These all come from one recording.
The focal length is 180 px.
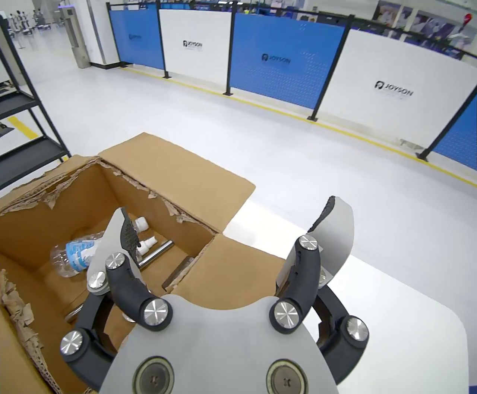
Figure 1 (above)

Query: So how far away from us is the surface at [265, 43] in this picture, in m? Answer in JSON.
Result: {"answer_m": 2.24}
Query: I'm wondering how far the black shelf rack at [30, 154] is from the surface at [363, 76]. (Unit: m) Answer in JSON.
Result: {"answer_m": 3.17}
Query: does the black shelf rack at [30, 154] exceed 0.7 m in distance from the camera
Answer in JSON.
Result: {"answer": true}
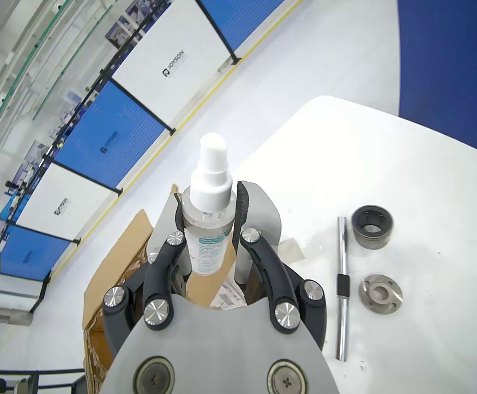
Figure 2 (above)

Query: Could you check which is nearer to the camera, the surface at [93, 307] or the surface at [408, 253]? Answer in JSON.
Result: {"answer": "surface at [408, 253]"}
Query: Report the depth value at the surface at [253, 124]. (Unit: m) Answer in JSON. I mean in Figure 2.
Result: {"answer_m": 1.71}
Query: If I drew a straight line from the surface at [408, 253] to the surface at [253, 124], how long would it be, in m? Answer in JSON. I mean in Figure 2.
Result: {"answer_m": 1.65}
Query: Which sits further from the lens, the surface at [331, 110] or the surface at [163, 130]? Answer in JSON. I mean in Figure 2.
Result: {"answer": "surface at [163, 130]"}
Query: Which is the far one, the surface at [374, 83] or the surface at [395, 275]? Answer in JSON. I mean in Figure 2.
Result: {"answer": "surface at [374, 83]"}
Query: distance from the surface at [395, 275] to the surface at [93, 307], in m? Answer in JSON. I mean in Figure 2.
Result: {"answer_m": 0.62}
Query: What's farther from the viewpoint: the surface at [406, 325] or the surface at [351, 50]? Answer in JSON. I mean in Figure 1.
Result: {"answer": "surface at [351, 50]"}
